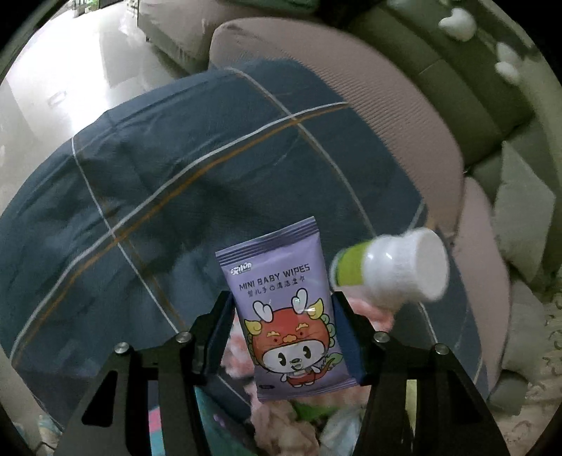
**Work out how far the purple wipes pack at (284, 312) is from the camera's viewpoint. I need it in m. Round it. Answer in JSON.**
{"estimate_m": 0.10}

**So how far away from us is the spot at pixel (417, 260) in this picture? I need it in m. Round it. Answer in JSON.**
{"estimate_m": 0.09}

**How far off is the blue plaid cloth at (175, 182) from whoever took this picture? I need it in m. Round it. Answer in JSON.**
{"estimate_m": 0.14}

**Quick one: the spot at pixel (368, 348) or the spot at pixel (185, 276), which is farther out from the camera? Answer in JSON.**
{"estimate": "spot at pixel (185, 276)"}

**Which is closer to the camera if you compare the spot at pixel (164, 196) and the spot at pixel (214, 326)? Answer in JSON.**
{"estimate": "spot at pixel (214, 326)"}

